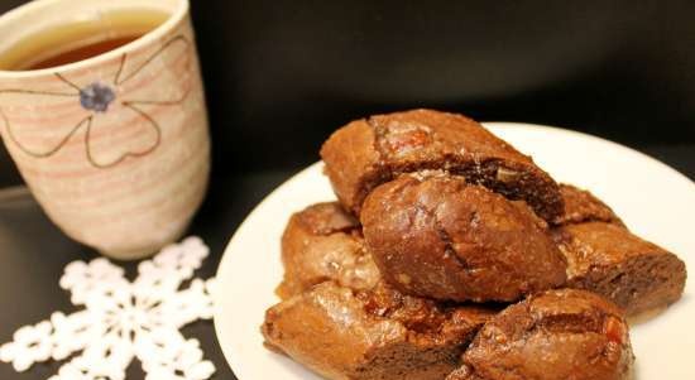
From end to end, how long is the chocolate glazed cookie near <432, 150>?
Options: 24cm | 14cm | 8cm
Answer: 8cm
